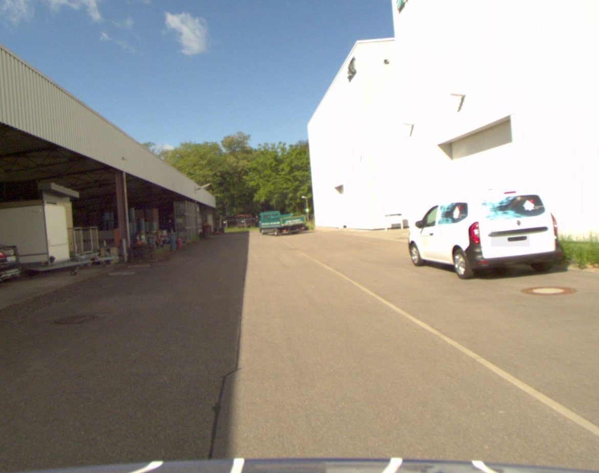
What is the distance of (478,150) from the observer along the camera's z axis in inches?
817

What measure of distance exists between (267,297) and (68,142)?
7.78 m

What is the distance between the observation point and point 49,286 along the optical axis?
42.1 ft

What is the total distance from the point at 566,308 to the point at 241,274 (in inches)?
351

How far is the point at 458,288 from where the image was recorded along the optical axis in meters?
10.2

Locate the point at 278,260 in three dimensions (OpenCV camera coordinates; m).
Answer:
(-1.03, 0.96, 19.18)

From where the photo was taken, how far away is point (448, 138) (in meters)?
21.9

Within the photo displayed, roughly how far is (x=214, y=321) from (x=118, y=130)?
13.4m

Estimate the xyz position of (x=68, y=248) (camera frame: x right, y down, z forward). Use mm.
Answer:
(-7959, 391, 14937)

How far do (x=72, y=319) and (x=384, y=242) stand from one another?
19.0 metres

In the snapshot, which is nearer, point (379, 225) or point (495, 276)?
point (495, 276)

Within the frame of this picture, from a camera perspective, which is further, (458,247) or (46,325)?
(458,247)

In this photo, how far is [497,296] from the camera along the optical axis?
9029 mm

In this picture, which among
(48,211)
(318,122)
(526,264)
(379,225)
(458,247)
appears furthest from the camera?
(318,122)

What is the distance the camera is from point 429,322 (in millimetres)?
7513

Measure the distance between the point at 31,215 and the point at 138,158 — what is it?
8.48 meters

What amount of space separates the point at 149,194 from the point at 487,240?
143ft

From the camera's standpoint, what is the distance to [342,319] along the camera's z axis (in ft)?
25.7

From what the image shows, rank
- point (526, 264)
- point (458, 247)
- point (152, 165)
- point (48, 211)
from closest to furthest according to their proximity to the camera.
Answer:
point (526, 264) → point (458, 247) → point (48, 211) → point (152, 165)

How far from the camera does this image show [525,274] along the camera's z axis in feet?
36.9

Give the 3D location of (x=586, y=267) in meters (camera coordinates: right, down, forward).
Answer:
(5.55, 0.60, 10.11)

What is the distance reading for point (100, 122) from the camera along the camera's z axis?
15723 millimetres

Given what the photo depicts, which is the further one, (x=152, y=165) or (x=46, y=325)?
(x=152, y=165)
